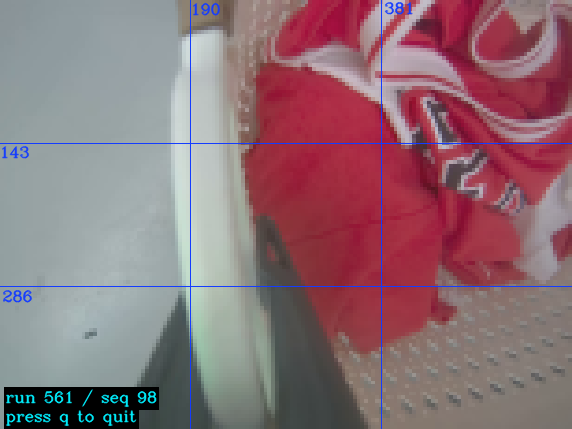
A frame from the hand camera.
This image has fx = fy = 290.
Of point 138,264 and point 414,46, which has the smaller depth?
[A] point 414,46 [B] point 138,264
[A]
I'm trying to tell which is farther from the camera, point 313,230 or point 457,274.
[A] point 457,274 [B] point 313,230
[A]
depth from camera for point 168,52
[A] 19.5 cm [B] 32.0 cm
[A]
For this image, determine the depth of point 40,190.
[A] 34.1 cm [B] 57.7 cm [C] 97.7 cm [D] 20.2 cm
[D]
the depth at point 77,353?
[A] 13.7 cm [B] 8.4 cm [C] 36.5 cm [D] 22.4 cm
[D]
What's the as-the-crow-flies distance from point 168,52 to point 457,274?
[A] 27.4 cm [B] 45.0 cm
[A]
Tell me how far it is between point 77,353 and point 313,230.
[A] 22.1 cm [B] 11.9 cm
[A]
